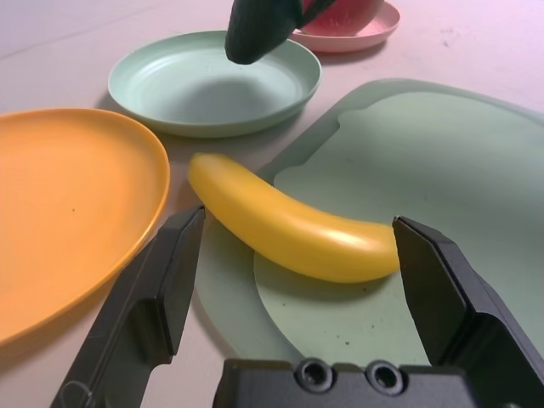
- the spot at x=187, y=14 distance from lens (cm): 49.2
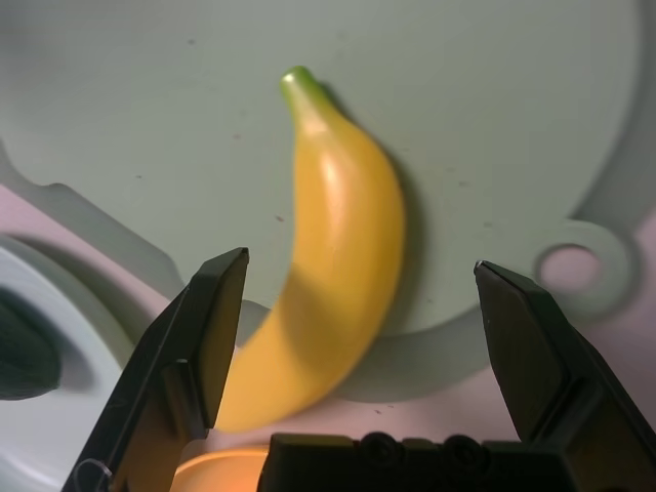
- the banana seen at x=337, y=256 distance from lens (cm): 12.7
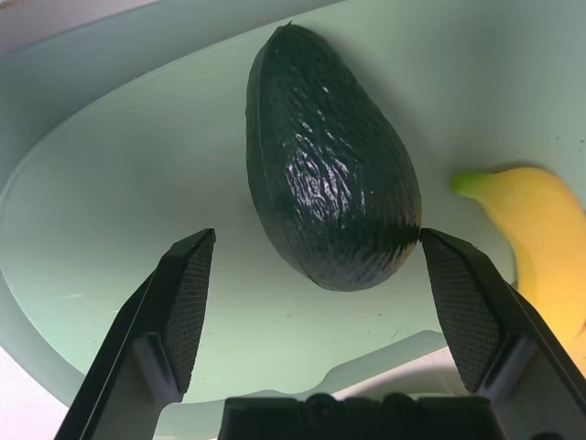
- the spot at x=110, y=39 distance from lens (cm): 12.5
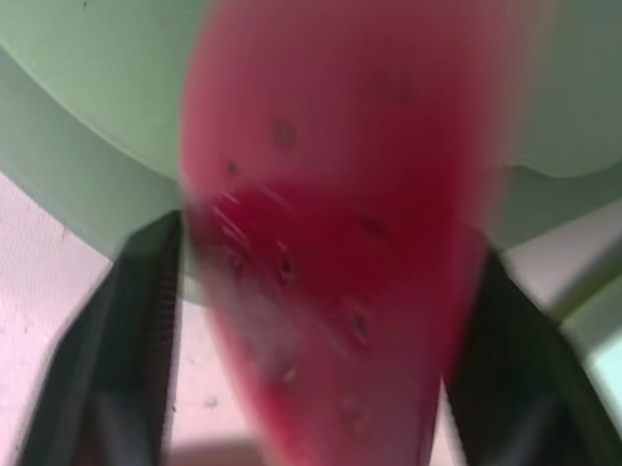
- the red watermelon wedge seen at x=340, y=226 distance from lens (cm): 10.1
